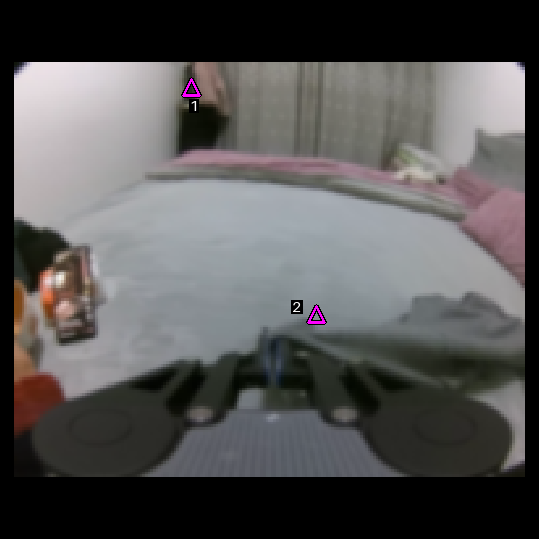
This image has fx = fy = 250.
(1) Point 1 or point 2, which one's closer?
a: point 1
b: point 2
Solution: b
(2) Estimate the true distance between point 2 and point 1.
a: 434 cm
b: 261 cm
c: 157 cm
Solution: b
